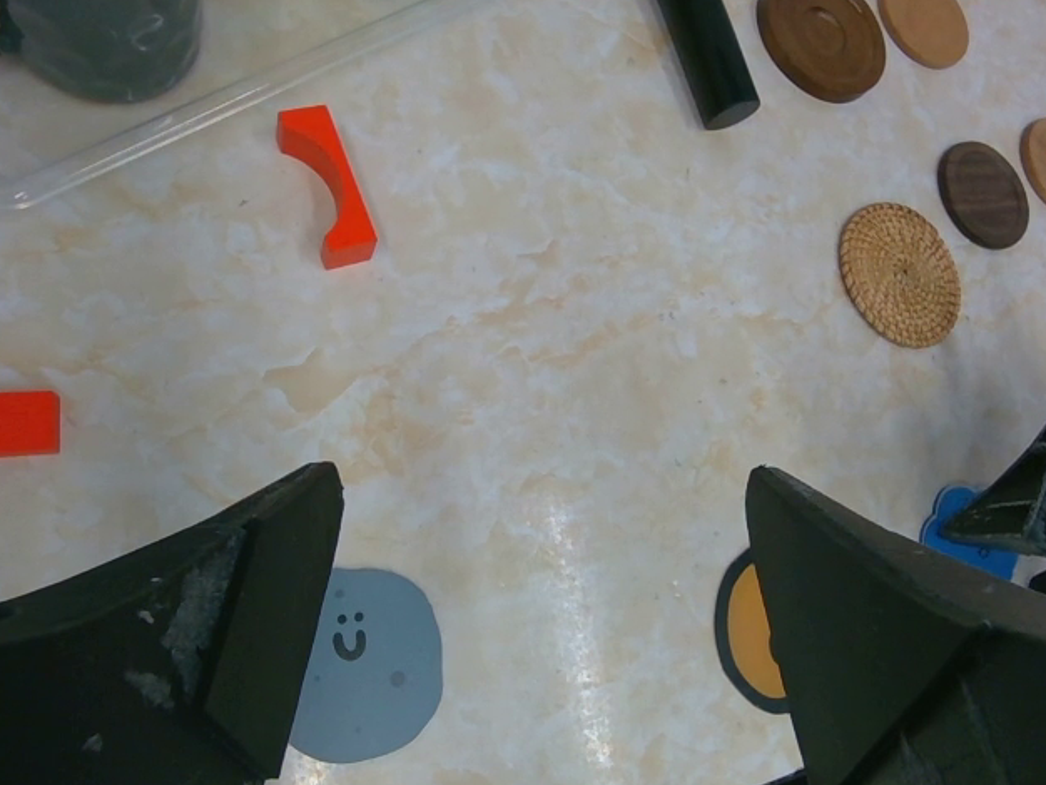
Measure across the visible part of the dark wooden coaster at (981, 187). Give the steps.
True span ≈ 8.9 cm
Edge pixels: (953, 146), (1014, 244)
Span in the image = √((1014 - 953)² + (244 - 146)²) = 115 px
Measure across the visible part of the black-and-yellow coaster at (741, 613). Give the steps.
True span ≈ 7.8 cm
Edge pixels: (727, 568), (760, 709)
Span in the image = √((760 - 727)² + (709 - 568)²) = 145 px
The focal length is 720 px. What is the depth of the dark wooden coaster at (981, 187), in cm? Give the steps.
Distance from the camera = focal length × true span / span in the image = 720 × 8.9 / 115 = 55.7 cm
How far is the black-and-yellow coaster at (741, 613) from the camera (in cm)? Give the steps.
Distance from the camera = focal length × true span / span in the image = 720 × 7.8 / 145 = 38.7 cm
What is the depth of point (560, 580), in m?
0.37
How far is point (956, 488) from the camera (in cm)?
48.1
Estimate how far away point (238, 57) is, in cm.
37.3
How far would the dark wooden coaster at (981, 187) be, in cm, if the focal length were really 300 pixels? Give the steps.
Distance from the camera = focal length × true span / span in the image = 300 × 8.9 / 115 = 23.2 cm
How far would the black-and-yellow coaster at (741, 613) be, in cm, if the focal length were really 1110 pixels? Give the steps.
Distance from the camera = focal length × true span / span in the image = 1110 × 7.8 / 145 = 59.7 cm
